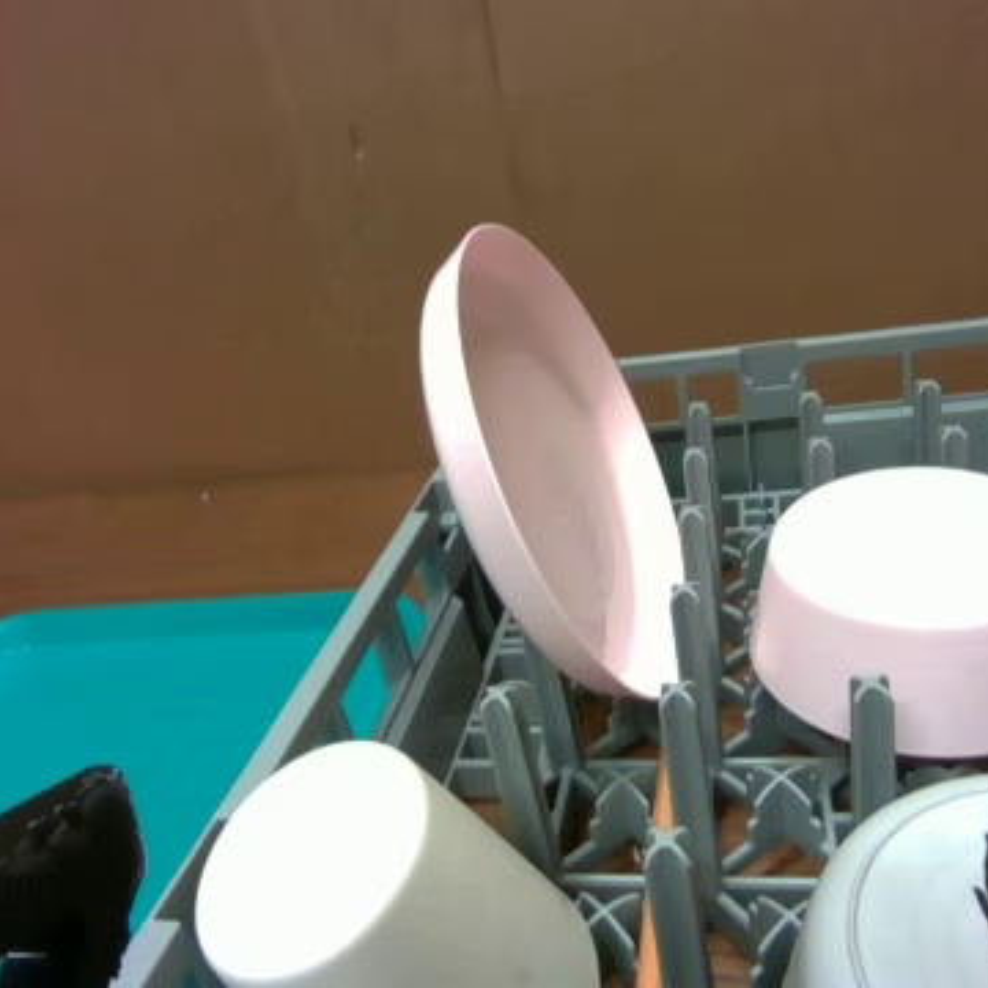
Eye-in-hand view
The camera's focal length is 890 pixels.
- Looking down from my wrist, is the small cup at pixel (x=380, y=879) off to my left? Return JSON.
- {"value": true}
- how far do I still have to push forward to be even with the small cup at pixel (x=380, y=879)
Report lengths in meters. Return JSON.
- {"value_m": 0.056}
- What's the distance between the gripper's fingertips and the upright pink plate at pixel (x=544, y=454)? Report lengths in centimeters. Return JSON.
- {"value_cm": 26.3}
